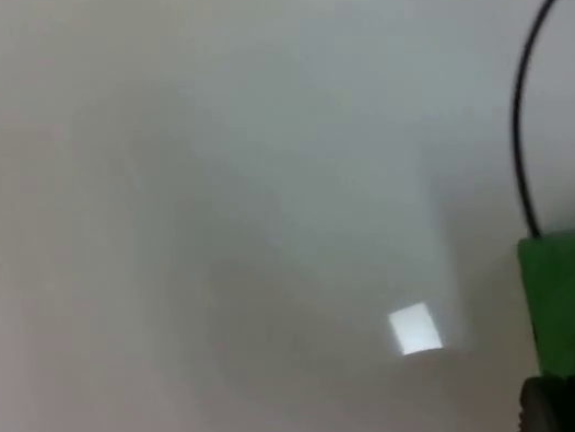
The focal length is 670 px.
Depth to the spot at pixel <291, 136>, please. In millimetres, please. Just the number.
143
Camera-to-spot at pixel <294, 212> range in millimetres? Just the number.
141
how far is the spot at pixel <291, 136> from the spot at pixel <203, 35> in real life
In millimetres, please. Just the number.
28
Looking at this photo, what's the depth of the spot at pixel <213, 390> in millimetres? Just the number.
136
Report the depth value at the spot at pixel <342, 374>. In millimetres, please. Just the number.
139
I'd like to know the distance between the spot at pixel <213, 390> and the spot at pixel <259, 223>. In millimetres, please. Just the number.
35
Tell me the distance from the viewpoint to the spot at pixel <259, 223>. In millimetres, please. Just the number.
140
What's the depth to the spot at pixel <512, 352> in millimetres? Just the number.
142
